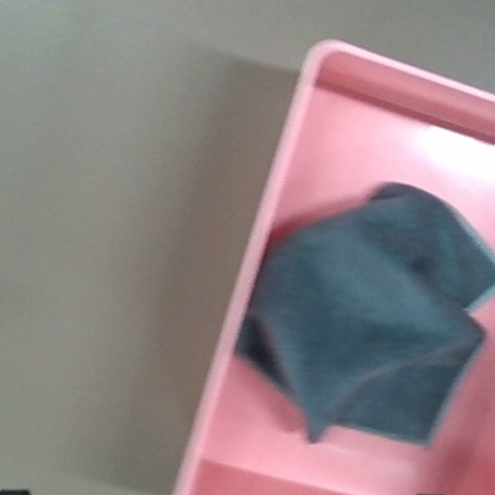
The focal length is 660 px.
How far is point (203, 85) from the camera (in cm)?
44.8
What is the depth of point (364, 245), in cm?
45.2
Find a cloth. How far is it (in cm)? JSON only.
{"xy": [360, 326], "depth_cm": 45.7}
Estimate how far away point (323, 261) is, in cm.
45.2
